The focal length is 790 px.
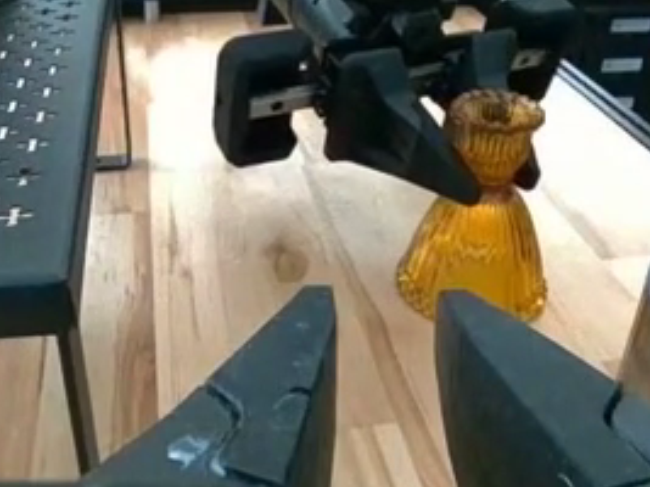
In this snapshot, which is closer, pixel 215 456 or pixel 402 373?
pixel 215 456

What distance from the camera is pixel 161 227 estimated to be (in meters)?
0.413

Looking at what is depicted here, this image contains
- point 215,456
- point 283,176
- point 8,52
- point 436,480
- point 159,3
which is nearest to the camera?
point 215,456

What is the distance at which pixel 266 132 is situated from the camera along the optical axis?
0.359 m

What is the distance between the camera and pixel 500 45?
37.4cm

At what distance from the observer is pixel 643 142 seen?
1.716 ft

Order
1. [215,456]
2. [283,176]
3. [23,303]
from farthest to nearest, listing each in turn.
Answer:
[283,176] → [23,303] → [215,456]

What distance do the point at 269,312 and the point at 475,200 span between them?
104 mm

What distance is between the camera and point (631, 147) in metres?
0.511

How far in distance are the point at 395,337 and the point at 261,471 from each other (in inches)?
11.28

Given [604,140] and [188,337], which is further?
[604,140]

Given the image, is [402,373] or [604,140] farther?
[604,140]

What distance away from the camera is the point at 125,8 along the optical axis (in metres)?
0.693

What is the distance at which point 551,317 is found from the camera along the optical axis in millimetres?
360

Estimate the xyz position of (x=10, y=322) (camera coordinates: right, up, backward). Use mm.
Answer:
(-58, -14, -145)

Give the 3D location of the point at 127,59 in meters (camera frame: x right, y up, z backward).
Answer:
(-0.154, 0.144, -0.608)

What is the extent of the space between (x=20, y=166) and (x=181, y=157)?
30.4 cm

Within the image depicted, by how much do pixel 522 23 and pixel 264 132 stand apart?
14.3 centimetres

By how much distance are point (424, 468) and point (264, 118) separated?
0.165 metres

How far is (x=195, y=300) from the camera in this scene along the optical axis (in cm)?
36.2

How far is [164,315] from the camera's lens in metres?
0.353

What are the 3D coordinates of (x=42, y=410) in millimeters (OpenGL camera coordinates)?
(-108, -63, -302)

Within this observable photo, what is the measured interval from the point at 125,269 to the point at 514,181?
0.614 ft
